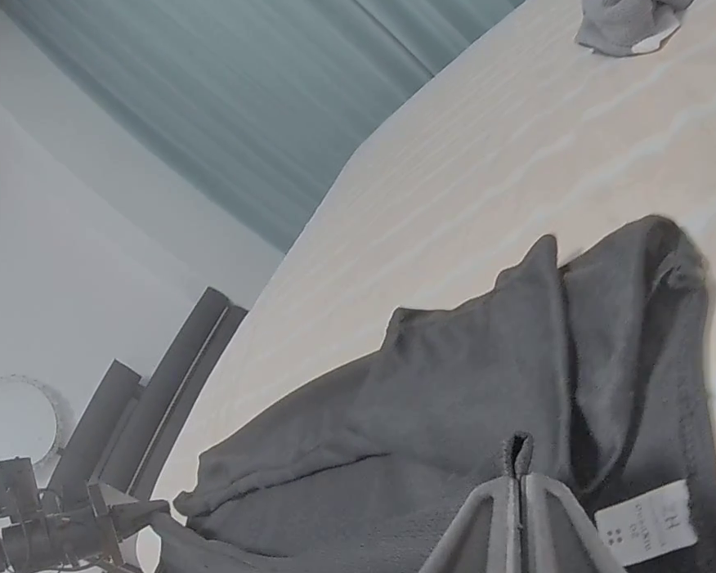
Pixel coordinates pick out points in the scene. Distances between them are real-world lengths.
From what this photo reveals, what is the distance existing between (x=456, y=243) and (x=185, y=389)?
2.256 metres

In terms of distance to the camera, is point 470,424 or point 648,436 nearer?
point 648,436

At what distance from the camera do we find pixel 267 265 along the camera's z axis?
275.7 centimetres

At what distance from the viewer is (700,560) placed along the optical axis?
2.93 inches

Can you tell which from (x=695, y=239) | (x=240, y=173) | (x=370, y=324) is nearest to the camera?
(x=695, y=239)

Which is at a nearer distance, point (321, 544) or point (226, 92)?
point (321, 544)

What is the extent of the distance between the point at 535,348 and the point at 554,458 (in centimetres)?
5.0

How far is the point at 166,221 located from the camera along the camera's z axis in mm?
2508

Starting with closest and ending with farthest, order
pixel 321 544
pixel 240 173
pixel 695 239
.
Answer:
pixel 695 239 → pixel 321 544 → pixel 240 173

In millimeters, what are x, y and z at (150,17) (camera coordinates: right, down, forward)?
(-1099, -1247, 1875)

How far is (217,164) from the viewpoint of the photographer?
2.444 metres

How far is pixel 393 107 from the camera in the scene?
1.750 metres

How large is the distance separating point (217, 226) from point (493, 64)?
2277 millimetres

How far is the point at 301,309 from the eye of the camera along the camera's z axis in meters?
0.657

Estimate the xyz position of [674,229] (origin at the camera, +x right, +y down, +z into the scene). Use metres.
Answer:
(0.125, -0.023, 0.137)

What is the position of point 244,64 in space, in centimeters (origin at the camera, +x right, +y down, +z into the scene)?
(-57.0, -98.6, 187.8)

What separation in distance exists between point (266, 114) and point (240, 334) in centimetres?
138.0

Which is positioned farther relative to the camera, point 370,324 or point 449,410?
point 370,324

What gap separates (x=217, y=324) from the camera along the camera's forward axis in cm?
252.0

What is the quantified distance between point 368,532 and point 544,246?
17.3cm

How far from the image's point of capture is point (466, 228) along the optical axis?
0.333 meters

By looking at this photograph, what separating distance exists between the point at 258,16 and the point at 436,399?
194.1 cm

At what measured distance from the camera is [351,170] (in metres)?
1.248
